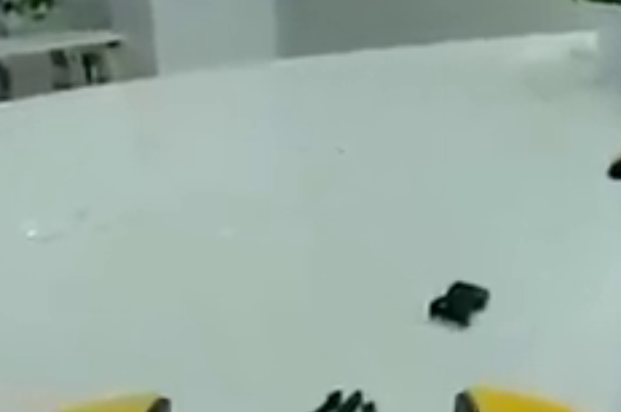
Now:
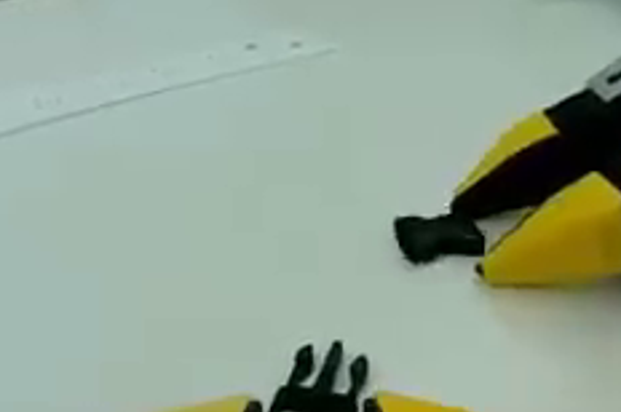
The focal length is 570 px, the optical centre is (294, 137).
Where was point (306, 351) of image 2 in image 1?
[336, 394]
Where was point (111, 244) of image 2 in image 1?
[196, 315]
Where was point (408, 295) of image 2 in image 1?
[415, 352]
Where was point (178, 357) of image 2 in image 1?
[250, 392]
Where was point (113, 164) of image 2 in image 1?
[192, 253]
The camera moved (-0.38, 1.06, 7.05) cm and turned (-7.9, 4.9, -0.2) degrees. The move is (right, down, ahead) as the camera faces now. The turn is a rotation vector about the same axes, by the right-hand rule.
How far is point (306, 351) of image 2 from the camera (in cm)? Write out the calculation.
In image 1: (336, 394)
Lens distortion: too large to triangulate
Estimated depth ~ 14.1 cm
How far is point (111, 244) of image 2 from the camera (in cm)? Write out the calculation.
In image 1: (196, 315)
Lens distortion: too large to triangulate
Estimated depth ~ 19.3 cm
